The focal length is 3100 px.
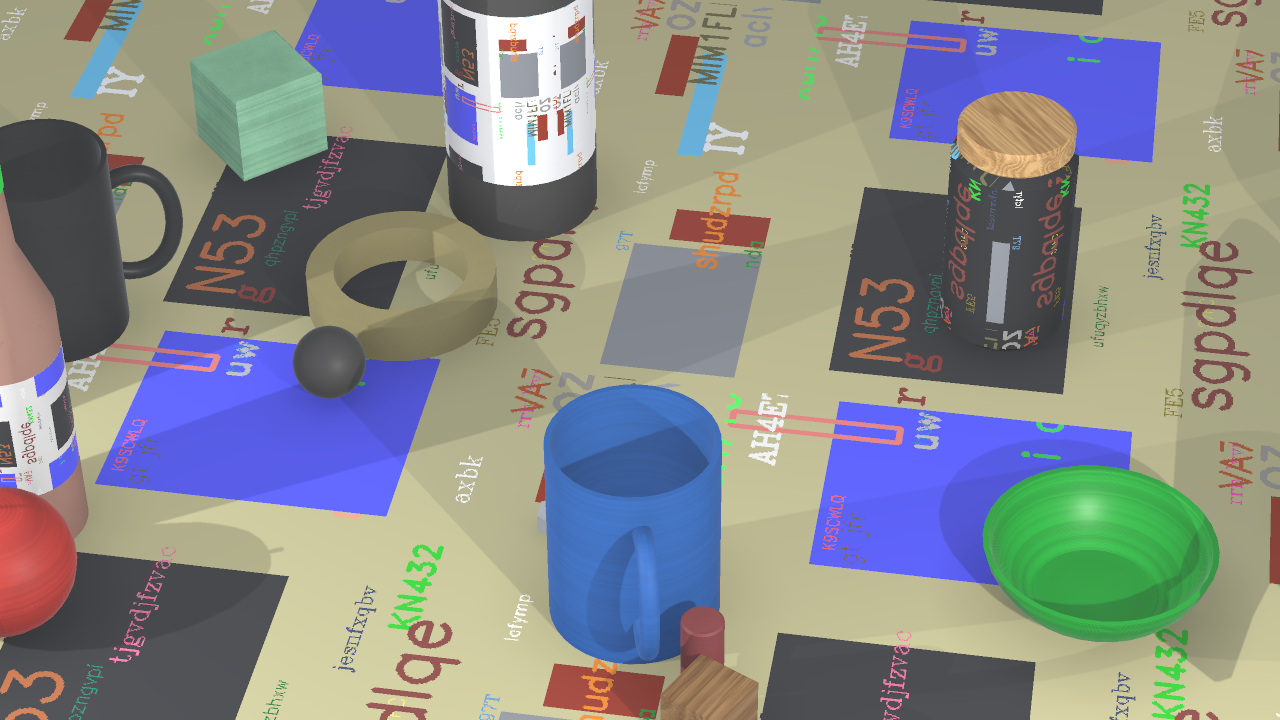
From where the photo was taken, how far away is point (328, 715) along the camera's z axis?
59.47 inches

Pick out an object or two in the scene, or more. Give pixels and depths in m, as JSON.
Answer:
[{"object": "jar", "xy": [1009, 220], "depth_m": 1.659}]

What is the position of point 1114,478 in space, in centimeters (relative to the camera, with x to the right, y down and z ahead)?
(24.4, 6.1, 159.0)

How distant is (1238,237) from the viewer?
1.802 meters

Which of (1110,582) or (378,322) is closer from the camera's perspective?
(1110,582)

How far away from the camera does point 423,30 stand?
1976 millimetres

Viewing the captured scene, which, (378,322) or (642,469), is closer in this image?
(642,469)

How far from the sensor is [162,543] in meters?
1.607

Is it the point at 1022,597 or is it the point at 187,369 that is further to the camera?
the point at 187,369

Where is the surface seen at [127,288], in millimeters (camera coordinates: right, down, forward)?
(-293, -41, 1772)

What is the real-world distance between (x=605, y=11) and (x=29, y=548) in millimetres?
635

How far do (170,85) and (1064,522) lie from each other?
0.663 metres

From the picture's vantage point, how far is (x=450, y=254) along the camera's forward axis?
1.774 m

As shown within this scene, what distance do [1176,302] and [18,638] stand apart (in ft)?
2.202

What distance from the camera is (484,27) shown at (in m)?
1.713

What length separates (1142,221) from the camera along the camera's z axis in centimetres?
181.5

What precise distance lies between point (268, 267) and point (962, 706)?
0.513m

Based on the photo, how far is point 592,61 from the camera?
176.5 cm
